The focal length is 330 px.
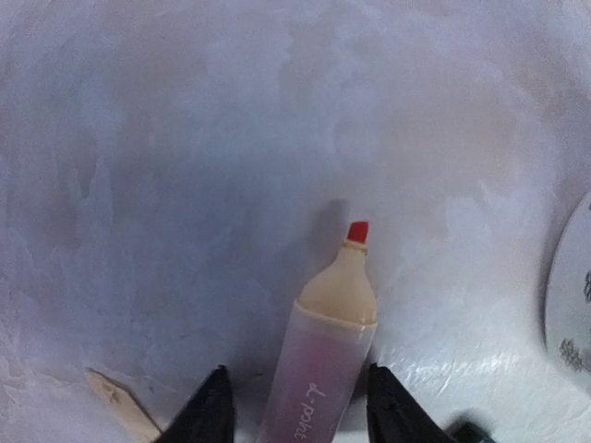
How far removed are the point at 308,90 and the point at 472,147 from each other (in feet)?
0.175

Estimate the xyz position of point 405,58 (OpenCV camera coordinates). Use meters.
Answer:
(0.034, -0.051, 0.089)

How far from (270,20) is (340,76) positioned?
0.095 feet

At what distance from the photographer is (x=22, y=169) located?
93mm

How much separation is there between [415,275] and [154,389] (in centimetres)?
9.6

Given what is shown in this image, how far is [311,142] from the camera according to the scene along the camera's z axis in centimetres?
9.1

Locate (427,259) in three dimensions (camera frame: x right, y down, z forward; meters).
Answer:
(0.039, 0.011, 0.093)

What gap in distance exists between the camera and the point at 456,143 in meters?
0.090

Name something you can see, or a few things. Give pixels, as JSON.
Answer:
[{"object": "clear-capped highlighter", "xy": [328, 341]}]

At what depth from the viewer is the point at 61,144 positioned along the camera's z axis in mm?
92

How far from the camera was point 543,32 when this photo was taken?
3.38 inches

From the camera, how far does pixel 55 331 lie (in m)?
0.097

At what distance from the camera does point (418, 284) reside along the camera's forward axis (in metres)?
0.093

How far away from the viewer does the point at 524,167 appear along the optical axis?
0.090m

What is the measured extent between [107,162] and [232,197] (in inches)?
1.74
